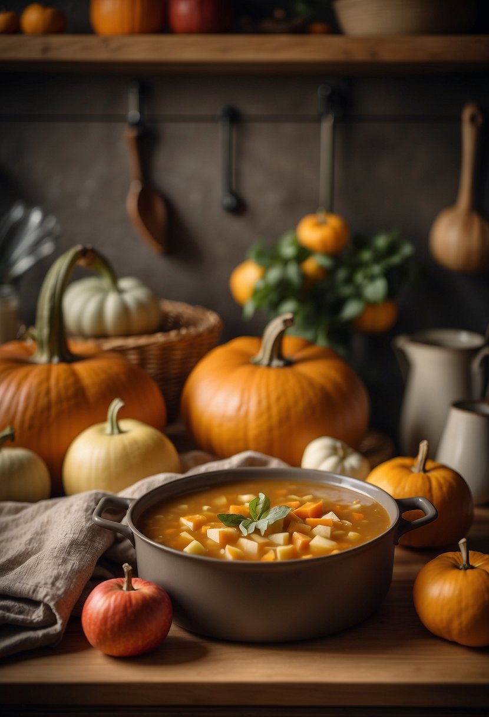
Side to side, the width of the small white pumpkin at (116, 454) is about 13 centimetres.
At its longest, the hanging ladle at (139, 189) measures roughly 27 centimetres.
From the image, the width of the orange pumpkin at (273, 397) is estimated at 24 centimetres.
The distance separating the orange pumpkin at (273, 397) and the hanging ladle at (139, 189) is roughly 55 centimetres.
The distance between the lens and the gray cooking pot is 105 centimetres.
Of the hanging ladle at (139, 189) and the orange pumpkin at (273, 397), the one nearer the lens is the orange pumpkin.
